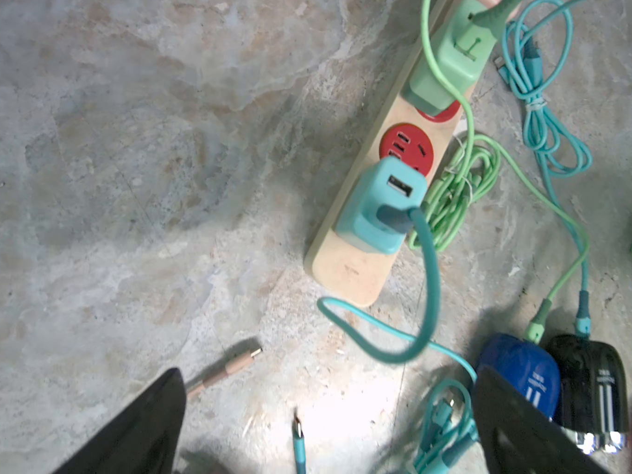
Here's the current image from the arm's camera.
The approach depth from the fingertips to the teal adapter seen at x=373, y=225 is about 68 mm.
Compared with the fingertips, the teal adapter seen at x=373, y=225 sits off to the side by 22 mm right.
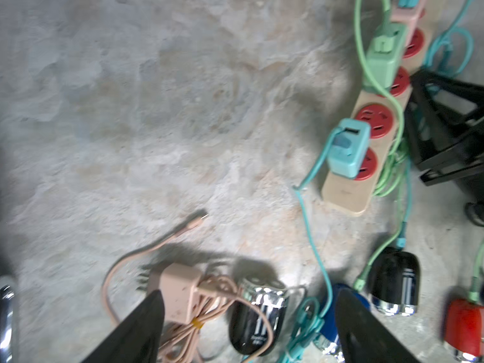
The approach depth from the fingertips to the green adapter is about 170 mm.
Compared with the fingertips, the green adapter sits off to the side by 130 mm right.
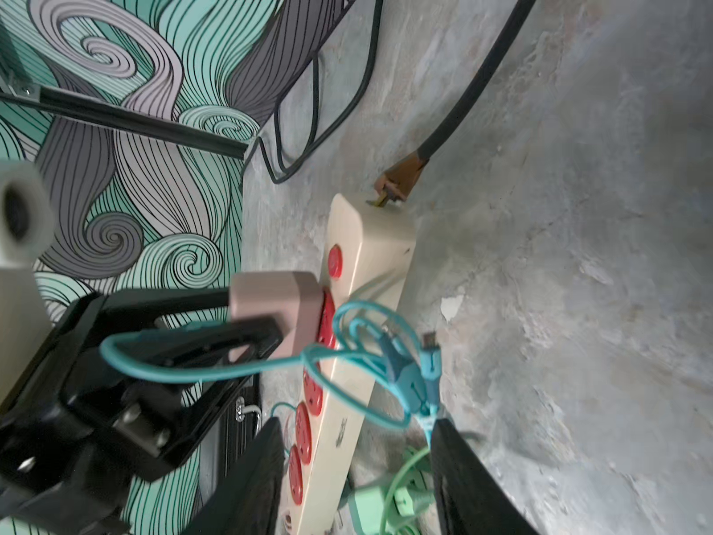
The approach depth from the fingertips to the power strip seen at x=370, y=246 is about 67 mm.
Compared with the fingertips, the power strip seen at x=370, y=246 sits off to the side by 7 mm right.
